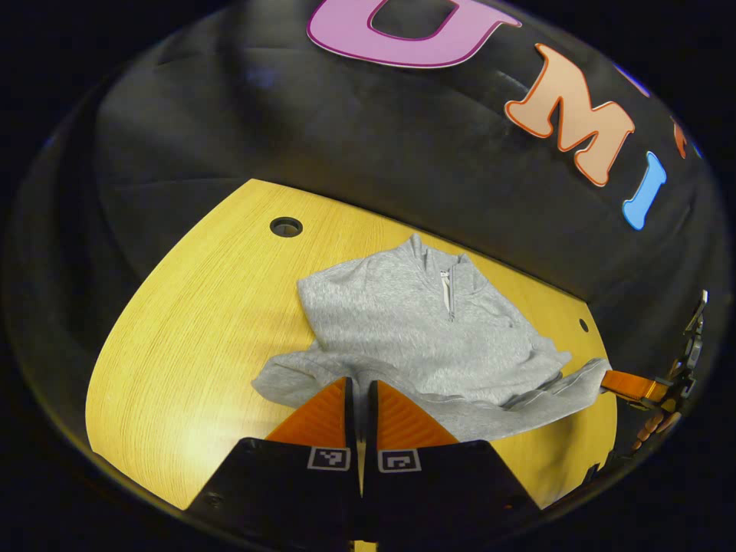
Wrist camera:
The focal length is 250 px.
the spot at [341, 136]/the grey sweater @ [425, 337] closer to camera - the grey sweater @ [425, 337]
